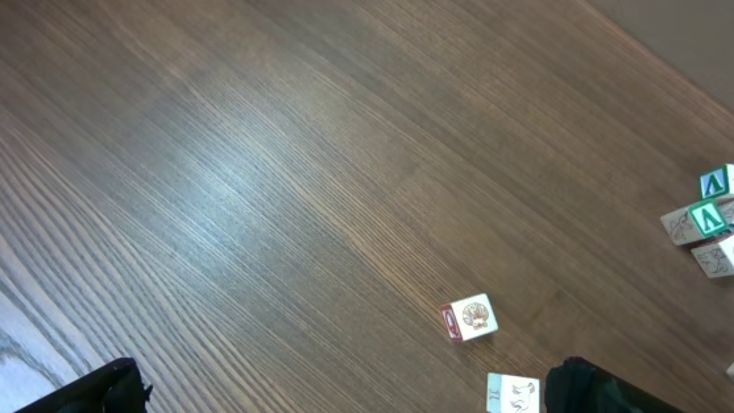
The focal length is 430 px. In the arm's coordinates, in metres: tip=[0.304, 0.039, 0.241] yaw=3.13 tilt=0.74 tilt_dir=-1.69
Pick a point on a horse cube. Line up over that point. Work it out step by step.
Horse cube: at (514, 395)
Where the gripper would land: (316, 362)
Offset right in the picture ≈ 0.147 m
Offset up in the picture ≈ -0.021 m
Picture right, in the arm's axes = (cos(yaw), sin(yaw)) = (cos(3.13), sin(3.13)) = (-1.000, 0.012)
Picture up, in the arm's axes = (-sin(yaw), cos(yaw)) = (-0.012, -1.000)
Move = offset right · picture right + offset up · picture up = 0.147 · (-1.000, 0.012) + (-0.021) · (-0.012, -1.000) = (-0.147, 0.023) m
New position = tip + move = (0.304, 0.039) + (-0.147, 0.023) = (0.157, 0.062) m
Distance to move = √((-0.147)² + 0.023²) = 0.149 m
Already lined up (within 0.02 m)? 0.149 ≥ 0.02, so no
